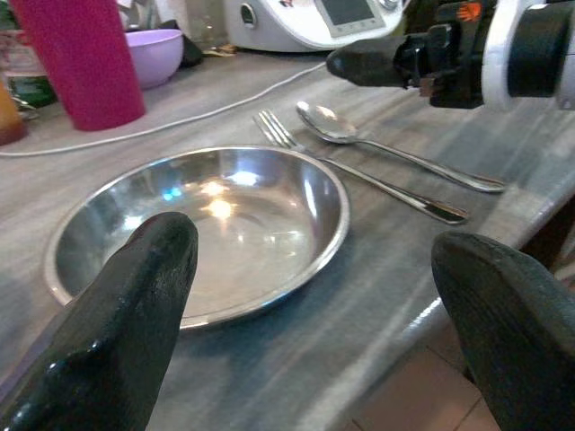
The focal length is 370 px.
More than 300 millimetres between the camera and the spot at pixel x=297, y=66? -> yes
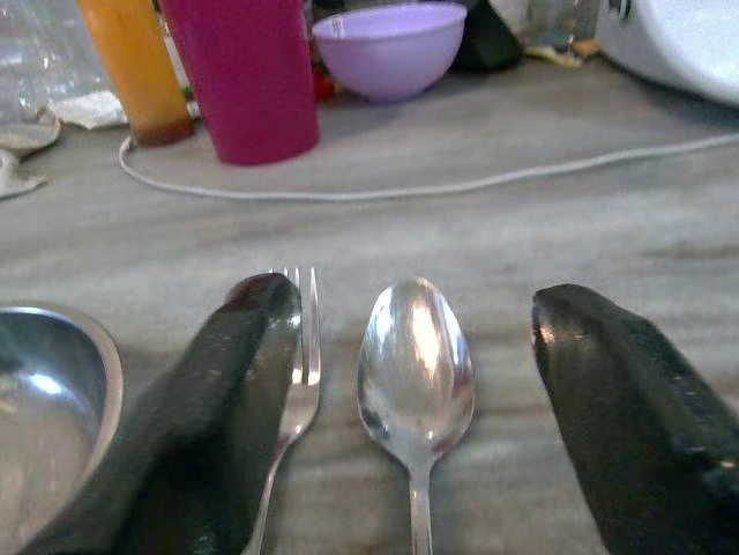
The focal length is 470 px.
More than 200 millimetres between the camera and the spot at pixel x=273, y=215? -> yes
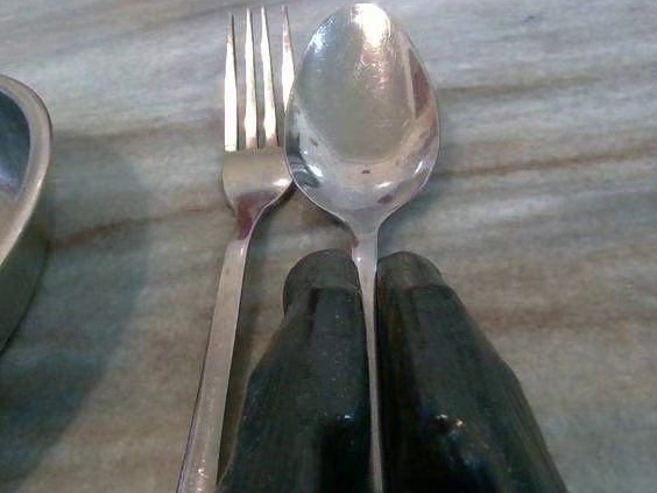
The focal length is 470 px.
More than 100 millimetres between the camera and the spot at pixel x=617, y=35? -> yes
